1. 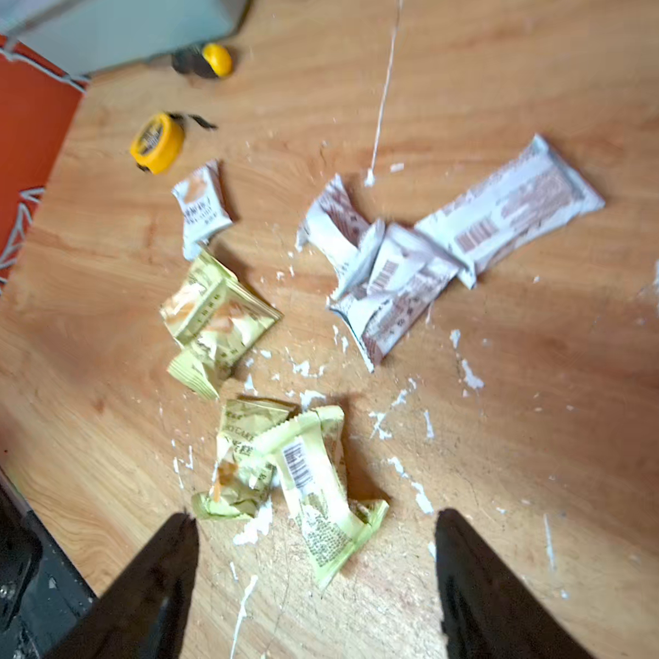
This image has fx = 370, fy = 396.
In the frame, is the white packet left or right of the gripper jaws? right
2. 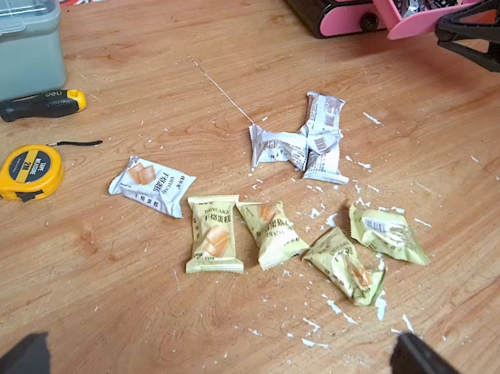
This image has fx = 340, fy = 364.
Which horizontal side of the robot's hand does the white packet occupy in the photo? left
